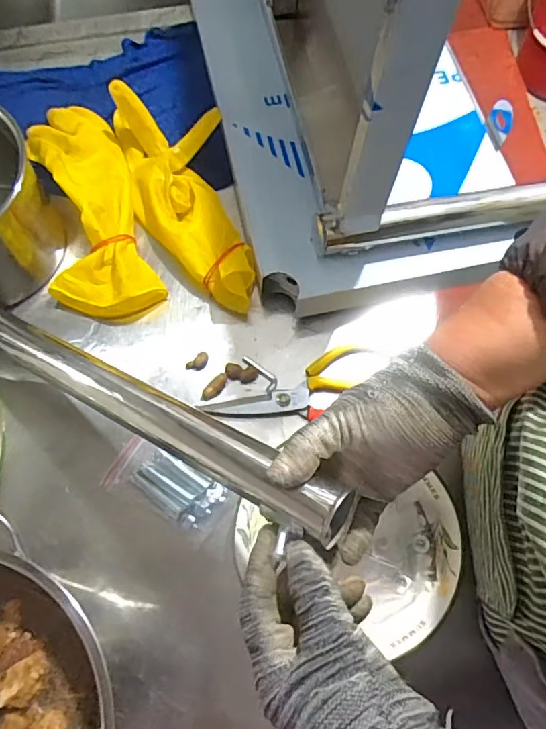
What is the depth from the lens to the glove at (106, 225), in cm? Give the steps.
Edges: (51, 108), (117, 320)
Physical size across the line of sight: about 23.2 cm
Size in pixels = sqrt((117 - 51)^2 + (320 - 108)^2) = 222 px
Focal length: about 510 px
Distance from the camera = focal length * physical size / size in pixels = 510 * 23.2 / 222 = 53.3 cm
